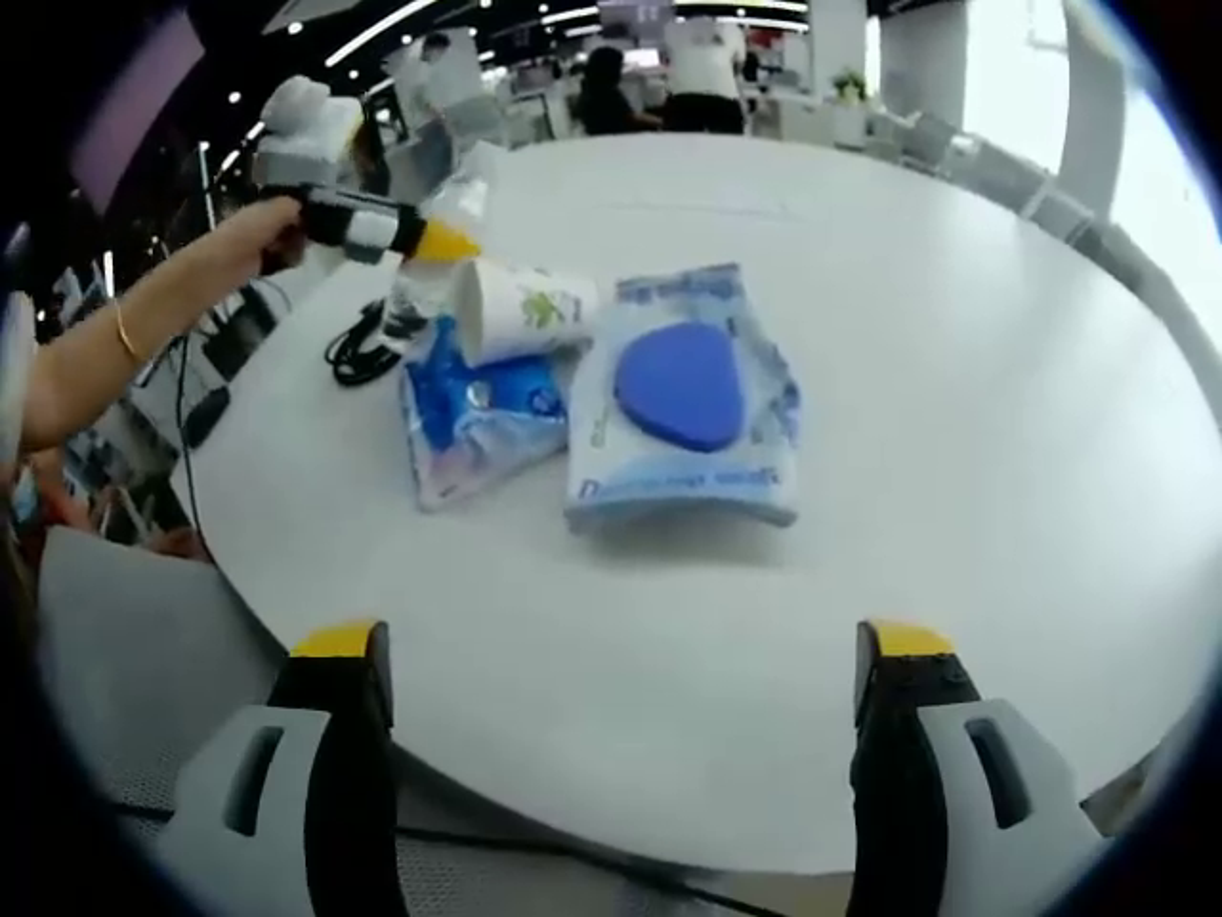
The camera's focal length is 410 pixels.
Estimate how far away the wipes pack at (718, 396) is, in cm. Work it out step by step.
Real size ~ 13.4 cm
Opposite edges: (570, 400), (799, 394)
Size in pixels = sqrt((799 - 570)**2 + (400 - 394)**2) = 229 px
Distance = focal length * real size / size in pixels = 410 * 13.4 / 229 = 24.0 cm
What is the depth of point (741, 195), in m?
0.45
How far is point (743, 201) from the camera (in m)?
0.44
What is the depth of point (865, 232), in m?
0.38
